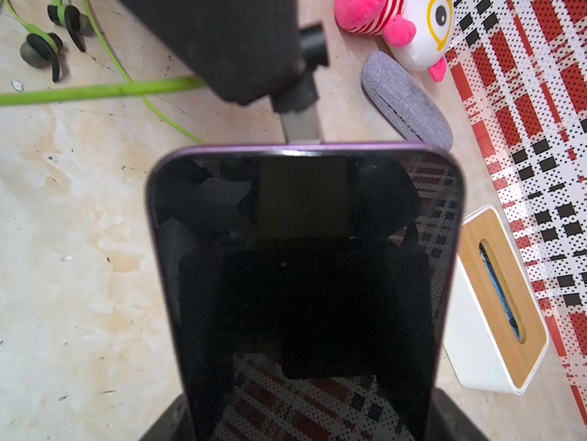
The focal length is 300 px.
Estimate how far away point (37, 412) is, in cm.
16.8
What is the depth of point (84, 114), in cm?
21.5
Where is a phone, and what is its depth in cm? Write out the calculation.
Location: (305, 240)
Edges: (171, 331), (442, 331)
Size in the image = 442 - 171 = 271 px
Real size ~ 7.3 cm
Depth = focal length * real size / size in the image = 300 * 7.3 / 271 = 8.1 cm
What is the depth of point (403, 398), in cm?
8.5
